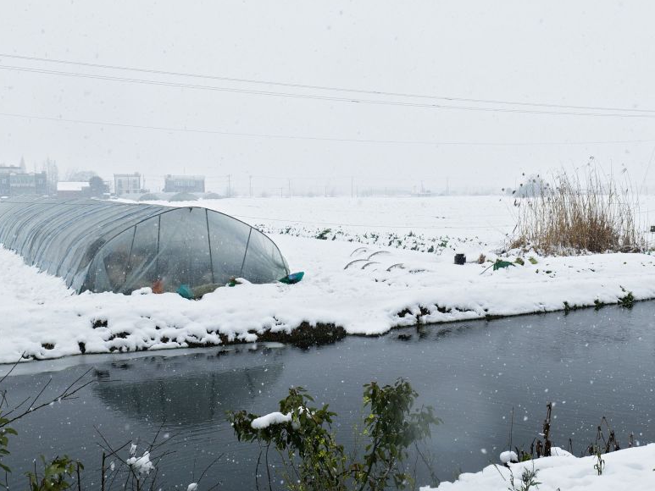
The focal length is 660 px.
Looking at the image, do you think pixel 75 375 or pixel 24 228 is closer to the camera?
pixel 75 375

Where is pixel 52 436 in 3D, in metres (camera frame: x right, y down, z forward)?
(-2.79, 1.95, 7.01)

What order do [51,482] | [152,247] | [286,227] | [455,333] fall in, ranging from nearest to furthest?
[51,482]
[455,333]
[152,247]
[286,227]

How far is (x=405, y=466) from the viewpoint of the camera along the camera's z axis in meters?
5.87

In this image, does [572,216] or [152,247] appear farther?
[572,216]

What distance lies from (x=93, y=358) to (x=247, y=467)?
488 cm

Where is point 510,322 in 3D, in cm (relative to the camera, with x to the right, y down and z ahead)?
(352, 148, 1232)

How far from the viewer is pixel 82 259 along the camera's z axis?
14.0 meters

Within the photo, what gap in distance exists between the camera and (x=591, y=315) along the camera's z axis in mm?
12833

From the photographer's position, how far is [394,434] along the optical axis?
485cm

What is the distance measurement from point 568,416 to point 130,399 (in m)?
5.14

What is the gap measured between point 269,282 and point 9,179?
68.5 m

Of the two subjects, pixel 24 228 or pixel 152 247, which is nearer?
pixel 152 247

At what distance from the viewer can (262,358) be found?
33.1 ft

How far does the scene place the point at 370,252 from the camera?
765 inches

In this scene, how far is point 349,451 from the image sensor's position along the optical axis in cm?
620

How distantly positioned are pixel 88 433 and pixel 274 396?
6.90 ft

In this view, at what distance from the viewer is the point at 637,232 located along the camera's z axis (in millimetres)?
22004

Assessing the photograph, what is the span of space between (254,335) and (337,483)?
6.38 metres

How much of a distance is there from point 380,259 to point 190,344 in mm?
7873

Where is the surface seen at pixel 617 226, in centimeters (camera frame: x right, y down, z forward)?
(934, -62, 2033)

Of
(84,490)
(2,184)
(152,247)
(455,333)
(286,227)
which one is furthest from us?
(2,184)

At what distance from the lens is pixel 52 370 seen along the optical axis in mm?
9571
